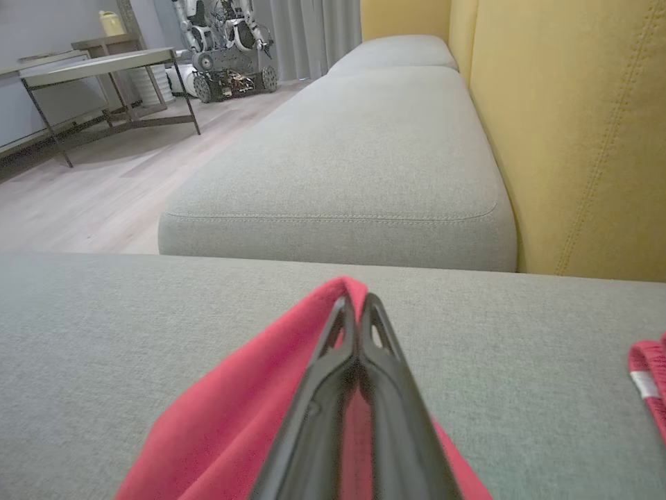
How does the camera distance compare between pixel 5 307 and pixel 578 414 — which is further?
pixel 5 307

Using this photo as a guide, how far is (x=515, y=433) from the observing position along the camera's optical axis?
16.2 cm

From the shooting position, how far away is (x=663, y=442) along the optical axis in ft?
0.49

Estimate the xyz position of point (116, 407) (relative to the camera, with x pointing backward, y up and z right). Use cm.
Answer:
(-20.8, -9.7, -13.3)

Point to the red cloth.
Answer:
[243, 417]

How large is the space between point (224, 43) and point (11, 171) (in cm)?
187.7

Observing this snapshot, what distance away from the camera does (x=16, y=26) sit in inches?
88.68

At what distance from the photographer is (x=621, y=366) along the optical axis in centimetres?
18.9

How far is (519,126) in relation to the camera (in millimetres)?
524

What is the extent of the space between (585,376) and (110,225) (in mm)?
1492

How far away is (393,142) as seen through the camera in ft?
1.97

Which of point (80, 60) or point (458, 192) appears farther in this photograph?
point (80, 60)

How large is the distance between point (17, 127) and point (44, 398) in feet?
8.15

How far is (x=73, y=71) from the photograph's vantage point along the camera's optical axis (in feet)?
5.60

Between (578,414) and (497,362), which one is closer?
(578,414)

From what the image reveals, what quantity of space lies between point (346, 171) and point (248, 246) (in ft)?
0.60

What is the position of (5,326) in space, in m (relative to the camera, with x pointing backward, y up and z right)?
(-0.297, -0.065, -0.282)

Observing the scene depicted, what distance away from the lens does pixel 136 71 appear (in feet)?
9.22
